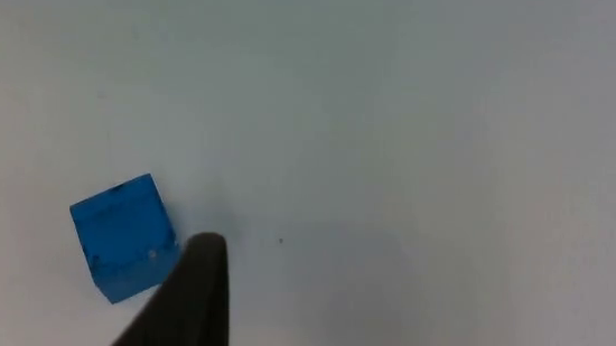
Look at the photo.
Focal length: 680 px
Query: For my lab report, what is the width of the small blue cube-shaped block located at (127,234)? Report lengths in centimeters.
Result: Approximately 5.0 cm
Query: So how far away from us is the small blue cube-shaped block located at (127,234) in this picture? Report lengths in centimeters.
Result: Approximately 38.6 cm
